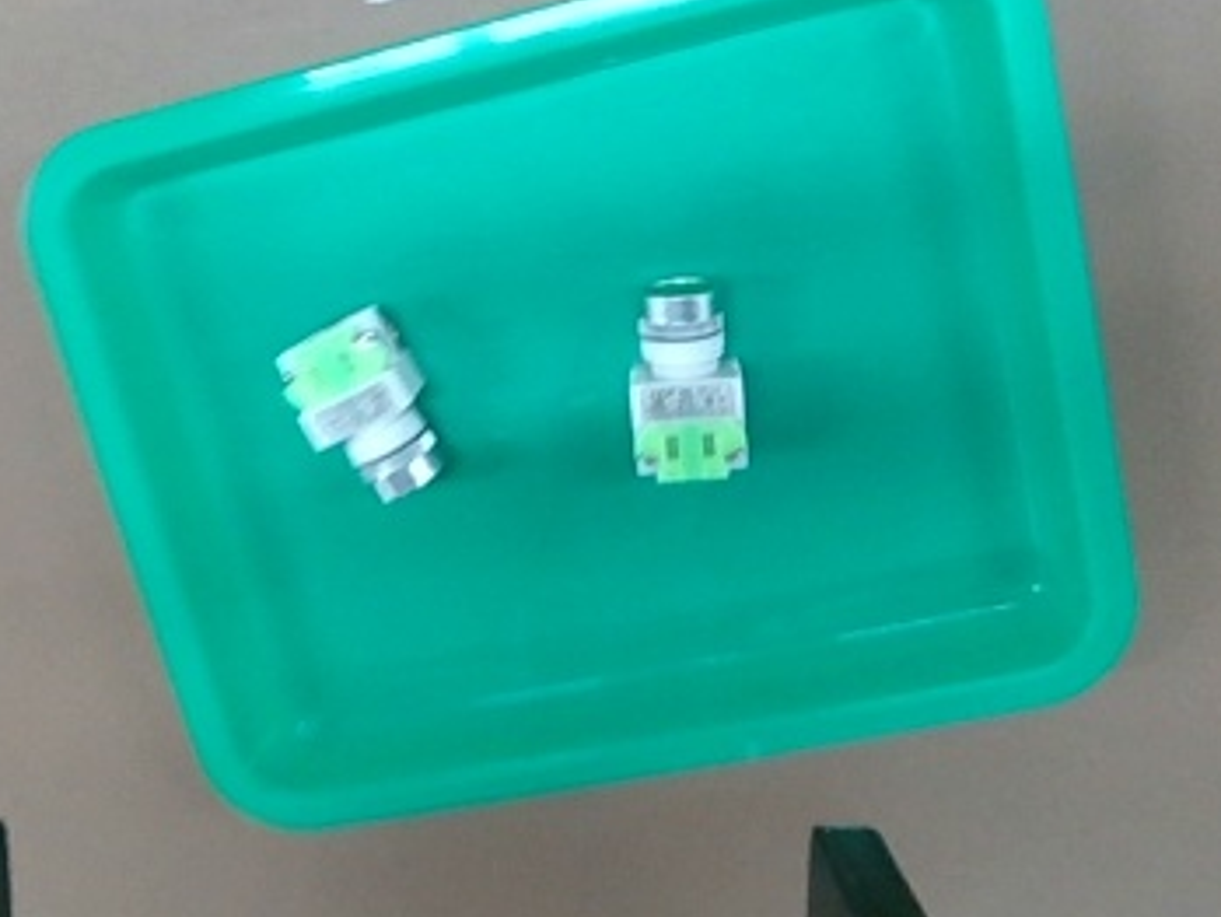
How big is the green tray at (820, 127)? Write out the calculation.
Real size ≈ 32.2 cm
Opposite edges: (110, 490), (1086, 287)
Size in pixels = √((1086 - 110)² + (490 - 287)²) = 997 px
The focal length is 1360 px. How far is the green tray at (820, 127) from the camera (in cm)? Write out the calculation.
Depth = focal length × real size / size in pixels = 1360 × 32.2 / 997 = 43.9 cm
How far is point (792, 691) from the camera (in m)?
0.47
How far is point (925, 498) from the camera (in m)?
0.47
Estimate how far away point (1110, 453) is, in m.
0.43
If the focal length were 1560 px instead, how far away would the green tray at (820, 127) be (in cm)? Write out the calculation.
Depth = focal length × real size / size in pixels = 1560 × 32.2 / 997 = 50.4 cm
